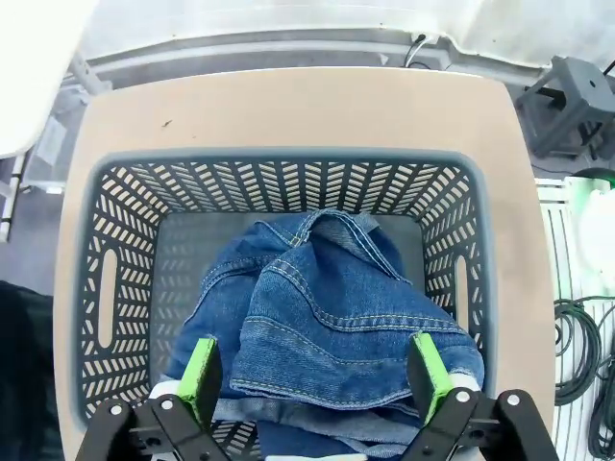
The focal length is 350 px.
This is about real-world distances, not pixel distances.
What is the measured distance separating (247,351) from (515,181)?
364mm

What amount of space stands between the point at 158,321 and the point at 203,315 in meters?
0.113

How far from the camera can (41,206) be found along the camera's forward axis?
132.7cm

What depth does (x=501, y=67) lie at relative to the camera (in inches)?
56.90

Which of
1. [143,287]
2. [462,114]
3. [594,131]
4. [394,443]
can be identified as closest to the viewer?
[394,443]

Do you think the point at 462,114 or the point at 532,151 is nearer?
the point at 462,114

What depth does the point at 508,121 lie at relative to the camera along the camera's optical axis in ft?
1.271

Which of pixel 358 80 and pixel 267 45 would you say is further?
pixel 267 45

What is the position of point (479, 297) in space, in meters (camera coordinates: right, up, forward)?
(0.126, -0.047, 0.226)

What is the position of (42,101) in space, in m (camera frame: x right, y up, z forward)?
(-0.431, 0.215, 0.424)

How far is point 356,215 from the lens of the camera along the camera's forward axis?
13.48 inches

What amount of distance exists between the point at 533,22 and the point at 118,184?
174.6 centimetres

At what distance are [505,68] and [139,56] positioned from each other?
189.9 centimetres

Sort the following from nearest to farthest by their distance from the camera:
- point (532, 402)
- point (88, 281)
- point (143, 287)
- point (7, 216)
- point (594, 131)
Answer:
point (532, 402), point (88, 281), point (143, 287), point (594, 131), point (7, 216)

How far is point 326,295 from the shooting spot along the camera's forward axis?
0.827 ft

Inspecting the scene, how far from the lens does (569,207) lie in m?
0.505

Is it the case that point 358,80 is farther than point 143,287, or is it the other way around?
point 358,80

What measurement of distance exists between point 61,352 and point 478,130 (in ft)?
1.881

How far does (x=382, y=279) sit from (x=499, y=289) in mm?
174

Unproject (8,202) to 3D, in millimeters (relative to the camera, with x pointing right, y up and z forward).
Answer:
(-1502, 151, 1286)

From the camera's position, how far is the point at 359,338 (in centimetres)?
23.1

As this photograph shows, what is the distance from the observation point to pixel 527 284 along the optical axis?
1.099ft

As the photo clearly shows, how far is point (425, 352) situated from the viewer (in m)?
0.117
